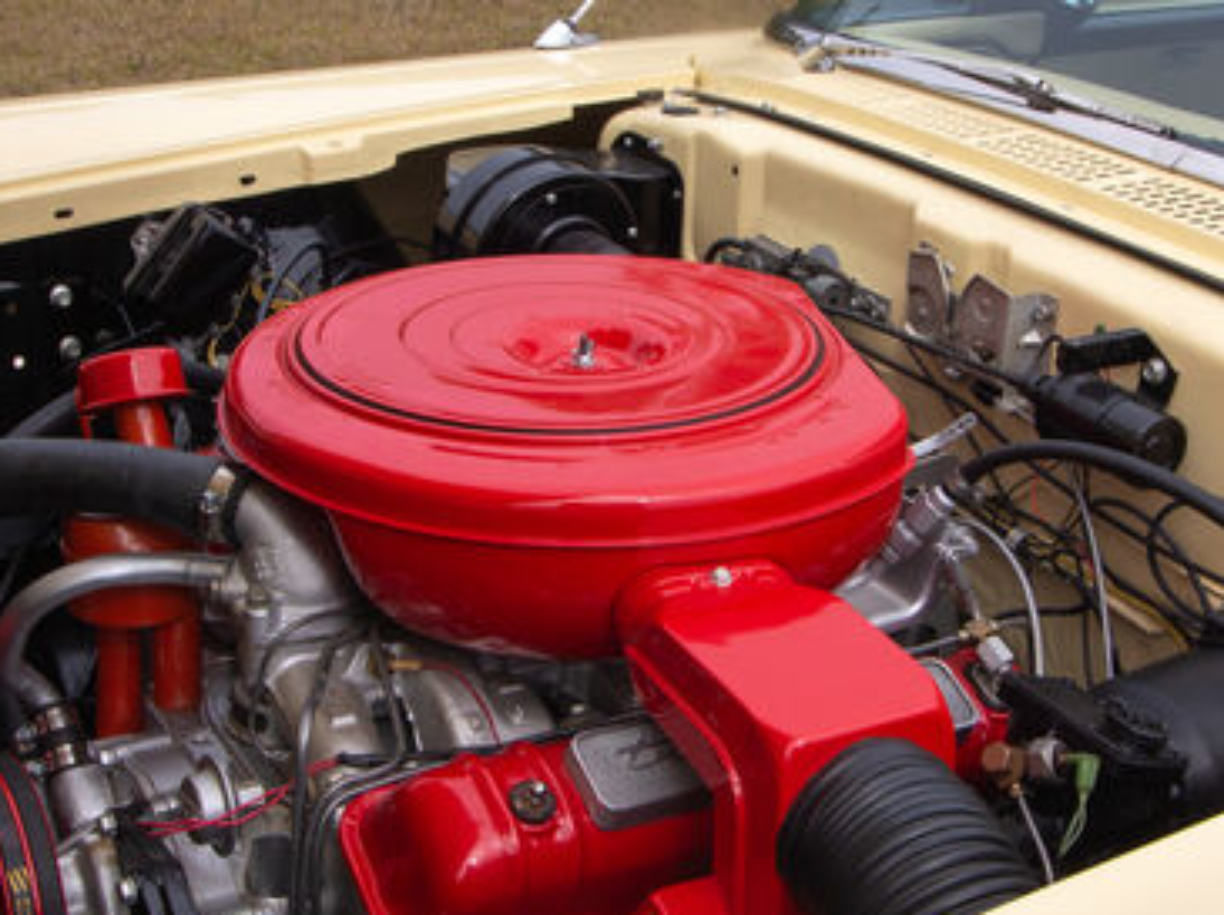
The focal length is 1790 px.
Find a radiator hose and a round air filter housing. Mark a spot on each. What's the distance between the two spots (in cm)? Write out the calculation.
Radiator hose: pixel (15, 487), depth: about 112.7 cm
Round air filter housing: pixel (565, 437), depth: about 104.3 cm
Gap across the image: about 34.8 cm
Depth gap = 112.7 - 104.3 = 8.4 cm
Straight-line distance = sqrt(gap across the image^2 + depth gap^2) = sqrt(34.8^2 + 8.4^2) = 35.8 cm
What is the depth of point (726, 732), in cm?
97.0
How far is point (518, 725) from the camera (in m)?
1.149
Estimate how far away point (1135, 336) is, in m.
1.251
